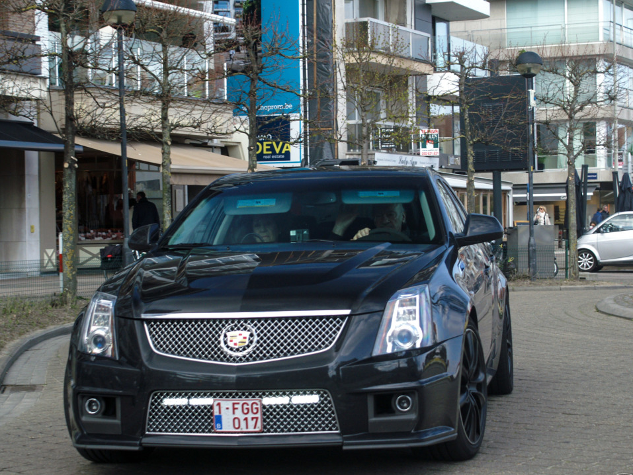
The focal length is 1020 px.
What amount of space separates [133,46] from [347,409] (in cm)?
2264

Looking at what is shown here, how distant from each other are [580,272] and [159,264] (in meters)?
23.9

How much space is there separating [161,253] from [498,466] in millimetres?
2310

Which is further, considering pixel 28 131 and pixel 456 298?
pixel 28 131

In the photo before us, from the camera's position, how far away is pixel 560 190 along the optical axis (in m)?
56.2

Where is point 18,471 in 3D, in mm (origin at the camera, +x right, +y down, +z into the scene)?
(-1634, 1285, 5537)

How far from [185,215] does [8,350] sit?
5135 millimetres

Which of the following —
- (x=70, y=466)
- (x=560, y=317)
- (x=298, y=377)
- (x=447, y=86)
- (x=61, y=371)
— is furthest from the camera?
(x=447, y=86)

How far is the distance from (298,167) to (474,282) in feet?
5.11

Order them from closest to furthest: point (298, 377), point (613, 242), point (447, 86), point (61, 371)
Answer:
1. point (298, 377)
2. point (61, 371)
3. point (613, 242)
4. point (447, 86)

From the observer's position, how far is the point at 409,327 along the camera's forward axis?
16.0 ft

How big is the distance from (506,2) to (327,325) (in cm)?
5548

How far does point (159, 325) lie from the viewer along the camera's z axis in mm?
4934

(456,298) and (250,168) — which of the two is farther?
(250,168)

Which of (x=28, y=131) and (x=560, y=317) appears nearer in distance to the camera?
(x=560, y=317)

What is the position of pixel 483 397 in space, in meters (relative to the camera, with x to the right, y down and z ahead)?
(0.93, 0.89, 5.70)

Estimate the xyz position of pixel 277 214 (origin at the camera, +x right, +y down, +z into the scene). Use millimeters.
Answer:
(-242, -146, 6308)

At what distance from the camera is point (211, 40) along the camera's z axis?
2717 centimetres

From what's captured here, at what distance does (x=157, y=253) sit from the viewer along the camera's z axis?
20.0 ft

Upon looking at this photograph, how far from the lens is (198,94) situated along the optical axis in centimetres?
2632

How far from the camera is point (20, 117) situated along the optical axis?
24.6 meters

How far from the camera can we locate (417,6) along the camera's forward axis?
4241cm

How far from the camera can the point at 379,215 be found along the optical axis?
6260 millimetres
